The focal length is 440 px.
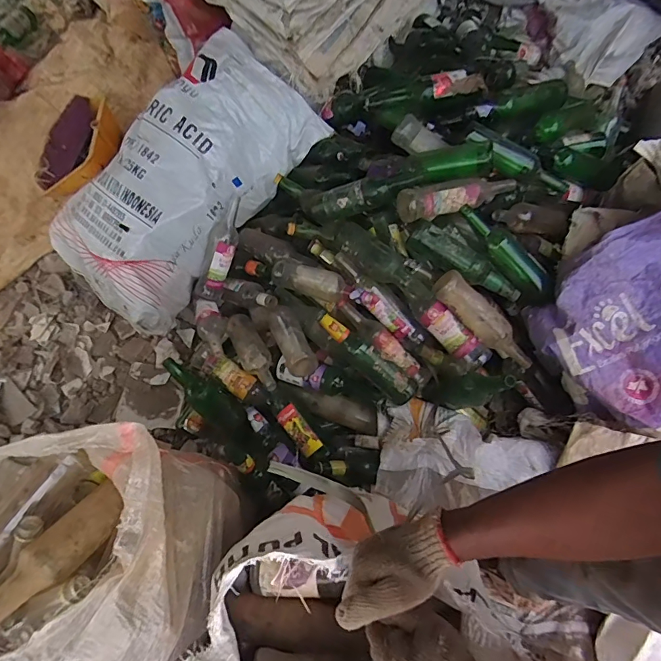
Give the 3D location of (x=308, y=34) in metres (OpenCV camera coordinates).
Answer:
(-0.052, -0.695, 1.048)

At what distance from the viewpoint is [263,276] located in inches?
44.83

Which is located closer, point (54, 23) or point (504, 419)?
point (504, 419)

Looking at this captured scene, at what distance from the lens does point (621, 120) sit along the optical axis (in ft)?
4.27

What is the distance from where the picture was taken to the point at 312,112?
44.47 inches

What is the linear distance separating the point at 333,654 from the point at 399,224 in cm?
85.4

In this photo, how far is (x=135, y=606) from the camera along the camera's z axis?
47.5 centimetres

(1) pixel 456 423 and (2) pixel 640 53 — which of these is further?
(2) pixel 640 53

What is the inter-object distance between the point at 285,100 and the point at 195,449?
909 millimetres

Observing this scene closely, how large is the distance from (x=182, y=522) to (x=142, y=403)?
0.64 m

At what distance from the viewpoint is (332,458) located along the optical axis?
1.01 metres

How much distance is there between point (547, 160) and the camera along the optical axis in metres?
1.05

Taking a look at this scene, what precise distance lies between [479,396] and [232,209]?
0.73m

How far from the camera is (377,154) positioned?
1.12 m

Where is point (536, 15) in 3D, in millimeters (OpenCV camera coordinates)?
(651, -994, 1418)

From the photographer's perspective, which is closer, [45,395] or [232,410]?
[232,410]

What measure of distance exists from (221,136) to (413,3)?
2.165 ft

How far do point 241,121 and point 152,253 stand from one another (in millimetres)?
391

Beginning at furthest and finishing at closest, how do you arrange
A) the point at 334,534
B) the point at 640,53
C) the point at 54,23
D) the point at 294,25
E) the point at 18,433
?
the point at 54,23 > the point at 640,53 > the point at 18,433 > the point at 294,25 > the point at 334,534

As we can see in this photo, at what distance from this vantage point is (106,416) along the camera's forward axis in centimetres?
116.7

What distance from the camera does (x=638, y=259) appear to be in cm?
88.0

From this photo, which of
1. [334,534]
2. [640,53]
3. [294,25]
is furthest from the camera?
[640,53]

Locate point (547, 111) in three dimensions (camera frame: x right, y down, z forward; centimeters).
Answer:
(51.3, -51.8, 105.7)
